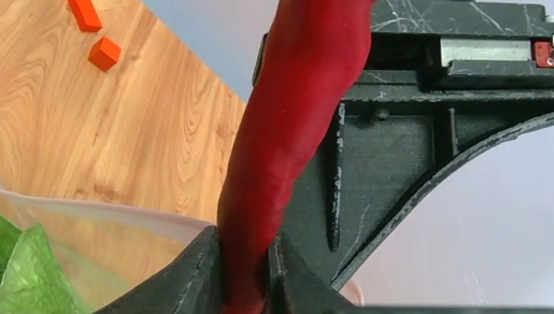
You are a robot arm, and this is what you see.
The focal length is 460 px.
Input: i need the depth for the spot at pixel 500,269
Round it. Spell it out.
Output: sixty-three centimetres
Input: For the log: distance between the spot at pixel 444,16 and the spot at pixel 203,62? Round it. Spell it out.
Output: sixty-four centimetres
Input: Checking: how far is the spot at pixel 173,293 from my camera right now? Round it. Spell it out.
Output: nine centimetres
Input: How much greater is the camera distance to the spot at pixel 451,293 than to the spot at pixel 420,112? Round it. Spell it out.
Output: fifty centimetres
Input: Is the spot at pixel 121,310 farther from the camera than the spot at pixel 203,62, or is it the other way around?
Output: the spot at pixel 203,62
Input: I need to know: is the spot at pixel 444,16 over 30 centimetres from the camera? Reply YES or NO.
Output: NO
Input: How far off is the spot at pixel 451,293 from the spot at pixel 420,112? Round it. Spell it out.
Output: fifty-eight centimetres
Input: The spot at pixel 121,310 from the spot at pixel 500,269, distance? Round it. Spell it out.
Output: sixty-six centimetres
